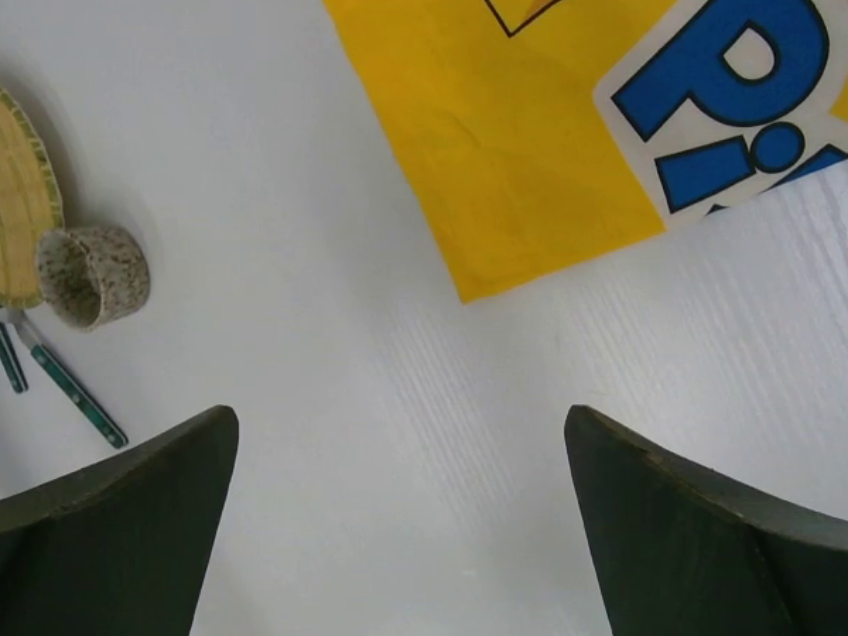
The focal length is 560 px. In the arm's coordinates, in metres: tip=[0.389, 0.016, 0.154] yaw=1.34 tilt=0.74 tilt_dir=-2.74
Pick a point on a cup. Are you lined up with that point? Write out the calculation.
Cup: pixel (92, 267)
Going straight down, the gripper lands at: (538, 304)
Offset right in the picture ≈ -0.281 m
Offset up in the picture ≈ -0.002 m
Picture right, in the arm's axes = (cos(yaw), sin(yaw)) = (cos(1.34), sin(1.34)) = (0.229, 0.973)
Picture up, in the arm's axes = (-sin(yaw), cos(yaw)) = (-0.973, 0.229)
Move = offset right × picture right + offset up × picture up = -0.281 × (0.229, 0.973) + (-0.002) × (-0.973, 0.229) = (-0.062, -0.274) m
Goal = tip + move = (0.389, 0.016) + (-0.062, -0.274) = (0.327, -0.258) m
Distance to move = √((-0.062)² + (-0.274)²) = 0.281 m
Lined up (within 0.02 m)? 0.281 ≥ 0.02, so no
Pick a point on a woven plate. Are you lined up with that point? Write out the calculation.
Woven plate: pixel (10, 192)
Going straight down, the gripper lands at: (538, 304)
Offset right in the picture ≈ -0.411 m
Offset up in the picture ≈ 0.041 m
Picture right, in the arm's axes = (cos(yaw), sin(yaw)) = (cos(1.34), sin(1.34)) = (0.229, 0.973)
Picture up, in the arm's axes = (-sin(yaw), cos(yaw)) = (-0.973, 0.229)
Move = offset right × picture right + offset up × picture up = -0.411 × (0.229, 0.973) + 0.041 × (-0.973, 0.229) = (-0.134, -0.391) m
Goal = tip + move = (0.389, 0.016) + (-0.134, -0.391) = (0.255, -0.375) m
Distance to move = √((-0.134)² + (-0.391)²) = 0.413 m
Lined up (within 0.02 m)? 0.413 ≥ 0.02, so no
